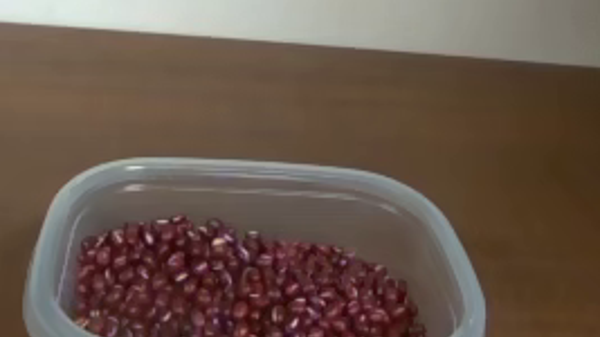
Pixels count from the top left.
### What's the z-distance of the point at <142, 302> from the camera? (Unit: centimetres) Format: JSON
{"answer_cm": 28.1}

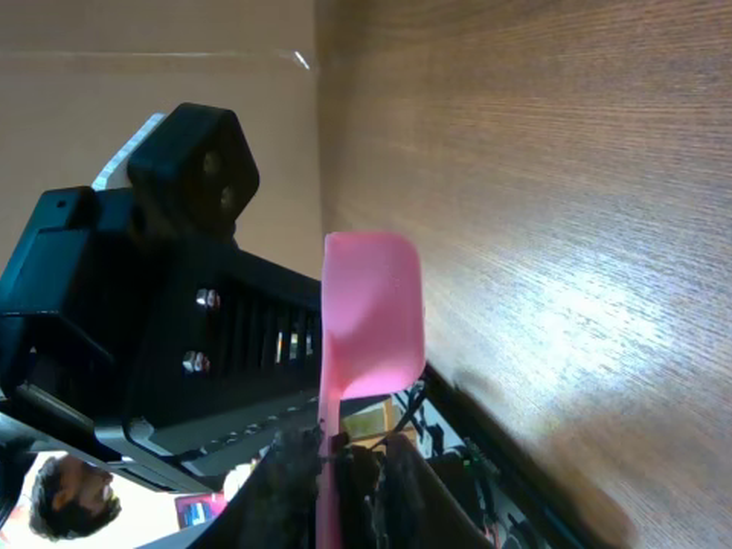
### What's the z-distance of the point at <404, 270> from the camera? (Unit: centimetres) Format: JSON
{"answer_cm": 11.7}

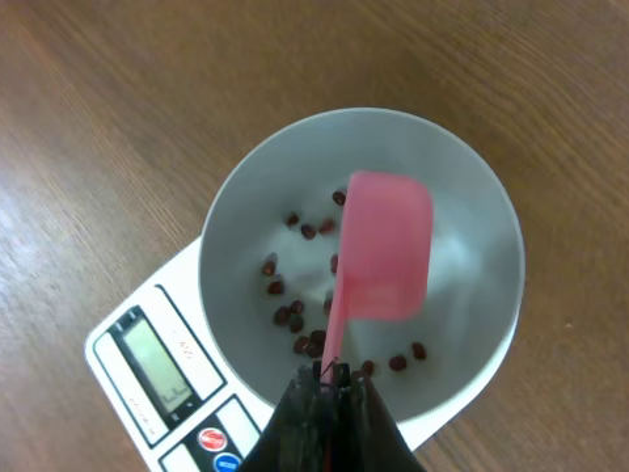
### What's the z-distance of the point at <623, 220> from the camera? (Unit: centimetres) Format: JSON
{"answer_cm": 21.9}

